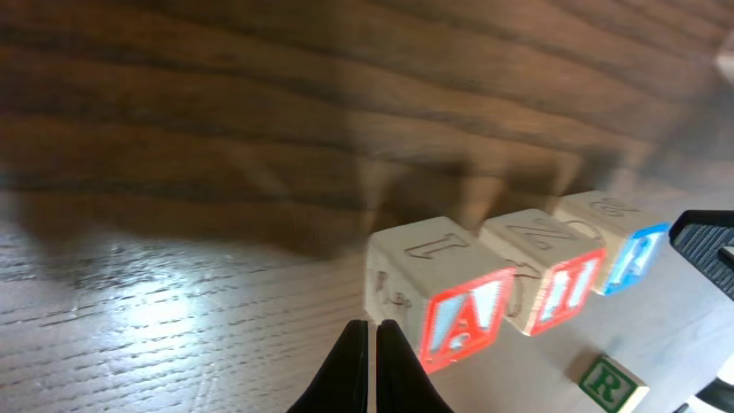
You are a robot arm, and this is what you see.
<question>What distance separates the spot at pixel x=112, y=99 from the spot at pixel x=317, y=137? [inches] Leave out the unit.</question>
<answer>1.6</answer>
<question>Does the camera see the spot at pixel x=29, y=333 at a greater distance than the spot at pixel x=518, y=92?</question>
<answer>no</answer>
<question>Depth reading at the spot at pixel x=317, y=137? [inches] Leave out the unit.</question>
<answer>3.5</answer>
